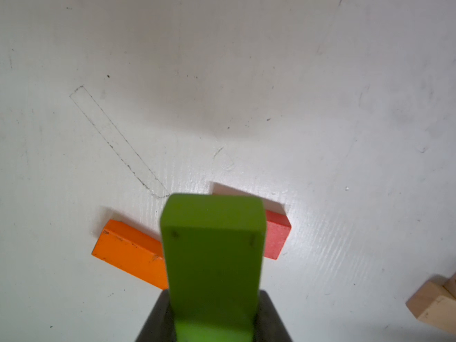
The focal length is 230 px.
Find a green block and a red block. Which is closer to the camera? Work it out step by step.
Green block: pixel (212, 228), depth ≈ 6.5 cm
Red block: pixel (279, 226), depth ≈ 16.1 cm
Depths: 6.5 < 16.1
Answer: green block
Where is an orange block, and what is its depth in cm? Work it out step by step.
Location: (129, 249)
Opposite edges: (128, 273), (146, 235)
Size in the image = √((146 − 128)² + (273 − 235)²) = 42 px
Physical size ≈ 3.2 cm
Depth = focal length × physical size ÷ size in the image = 230 × 3.2 ÷ 42 = 17.5 cm
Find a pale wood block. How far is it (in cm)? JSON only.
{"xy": [433, 305], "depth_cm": 18.6}
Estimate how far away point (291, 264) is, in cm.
19.0
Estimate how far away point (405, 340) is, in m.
0.22
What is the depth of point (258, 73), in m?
0.14
